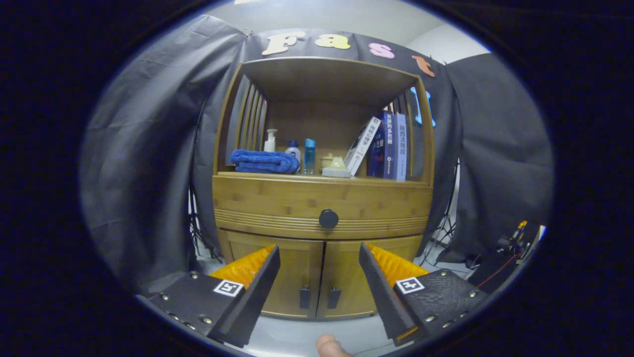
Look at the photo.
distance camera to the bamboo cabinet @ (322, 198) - 0.338 metres
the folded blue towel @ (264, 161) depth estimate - 0.389 metres
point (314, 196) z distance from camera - 0.337 metres
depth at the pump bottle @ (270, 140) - 0.602 metres
